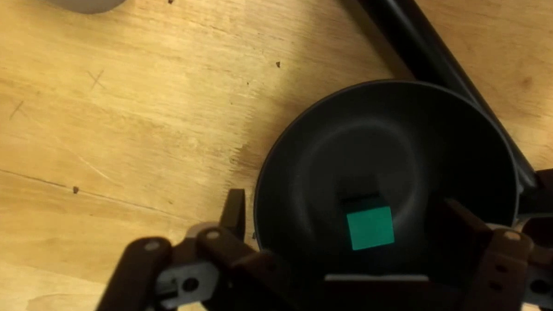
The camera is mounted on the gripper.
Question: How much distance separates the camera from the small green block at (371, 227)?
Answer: It's about 25.6 centimeters away.

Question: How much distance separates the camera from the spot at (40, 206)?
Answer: It's about 28.4 centimeters away.

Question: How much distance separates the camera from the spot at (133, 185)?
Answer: It's about 28.2 centimeters away.

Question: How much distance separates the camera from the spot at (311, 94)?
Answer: It's about 26.9 centimeters away.

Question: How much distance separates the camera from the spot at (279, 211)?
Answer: It's about 25.7 centimeters away.

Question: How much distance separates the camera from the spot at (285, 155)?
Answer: It's about 25.1 centimeters away.

